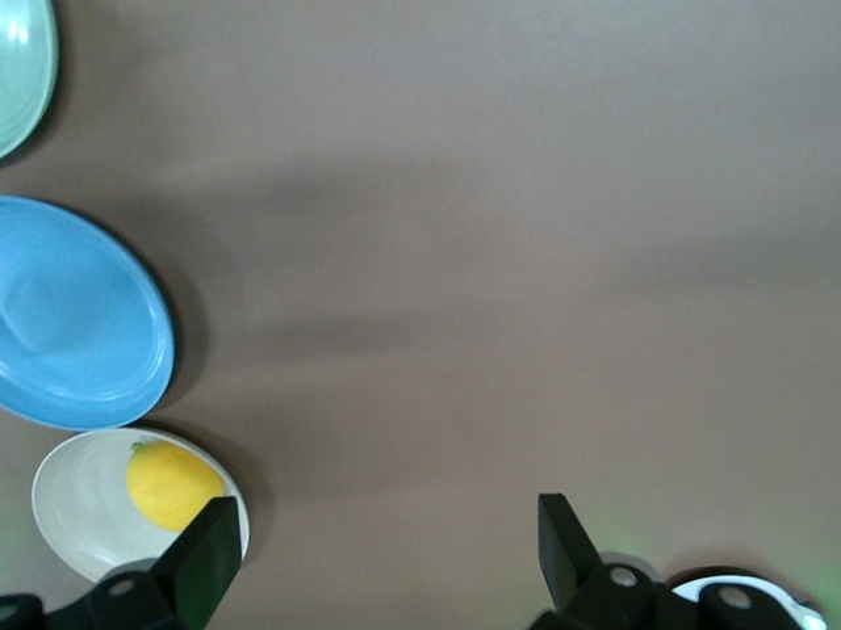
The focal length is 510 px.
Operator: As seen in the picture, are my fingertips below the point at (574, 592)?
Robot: No.
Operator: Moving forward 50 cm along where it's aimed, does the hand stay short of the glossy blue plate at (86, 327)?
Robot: No.
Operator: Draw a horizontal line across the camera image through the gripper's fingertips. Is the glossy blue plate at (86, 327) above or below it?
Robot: Above.
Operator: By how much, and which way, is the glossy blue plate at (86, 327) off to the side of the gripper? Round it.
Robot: Left: 26 cm.
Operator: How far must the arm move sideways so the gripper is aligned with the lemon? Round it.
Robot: Left: 19 cm.
